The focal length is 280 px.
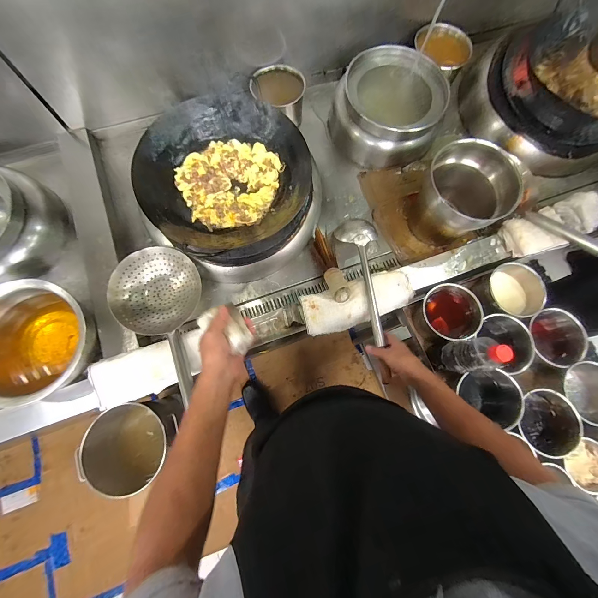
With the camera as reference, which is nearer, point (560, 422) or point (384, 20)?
point (560, 422)

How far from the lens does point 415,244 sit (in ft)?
3.089

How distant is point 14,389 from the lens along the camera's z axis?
791 mm

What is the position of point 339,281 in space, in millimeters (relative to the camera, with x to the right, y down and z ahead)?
(115, -49, 807)

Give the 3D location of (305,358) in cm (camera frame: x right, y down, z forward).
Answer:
(3.6, 34.4, 164.4)

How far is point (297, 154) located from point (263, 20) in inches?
20.71

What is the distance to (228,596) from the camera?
0.715 ft

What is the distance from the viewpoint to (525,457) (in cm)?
46.6

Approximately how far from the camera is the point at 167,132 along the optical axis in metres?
0.776

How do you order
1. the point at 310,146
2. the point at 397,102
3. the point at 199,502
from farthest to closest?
the point at 310,146, the point at 397,102, the point at 199,502

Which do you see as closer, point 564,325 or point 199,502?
point 199,502

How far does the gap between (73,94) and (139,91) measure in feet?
0.624

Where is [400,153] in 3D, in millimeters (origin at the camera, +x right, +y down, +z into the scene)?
(351, -504, 981)

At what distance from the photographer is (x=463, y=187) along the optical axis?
3.483 feet

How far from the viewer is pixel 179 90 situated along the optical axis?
2.395 feet

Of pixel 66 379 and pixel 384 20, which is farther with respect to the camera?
pixel 384 20

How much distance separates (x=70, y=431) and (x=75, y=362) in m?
1.305

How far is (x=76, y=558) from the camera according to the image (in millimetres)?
1423

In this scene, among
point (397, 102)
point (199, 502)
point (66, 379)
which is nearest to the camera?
point (199, 502)

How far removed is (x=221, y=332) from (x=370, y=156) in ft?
2.773

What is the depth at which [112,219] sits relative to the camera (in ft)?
3.073

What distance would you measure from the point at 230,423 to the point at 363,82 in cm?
162.2

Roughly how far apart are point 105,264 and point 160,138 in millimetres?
400
